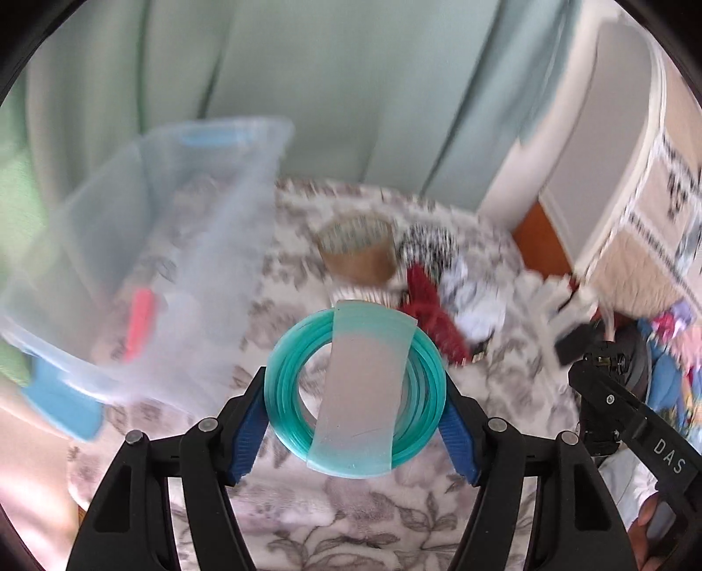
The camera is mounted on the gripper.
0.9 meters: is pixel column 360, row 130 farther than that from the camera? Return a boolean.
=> false
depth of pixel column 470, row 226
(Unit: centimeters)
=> 45.3 centimeters
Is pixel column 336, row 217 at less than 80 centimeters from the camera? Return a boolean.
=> true
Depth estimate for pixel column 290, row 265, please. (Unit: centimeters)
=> 33.0 centimeters
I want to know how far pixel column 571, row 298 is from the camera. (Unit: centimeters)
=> 31.0 centimeters
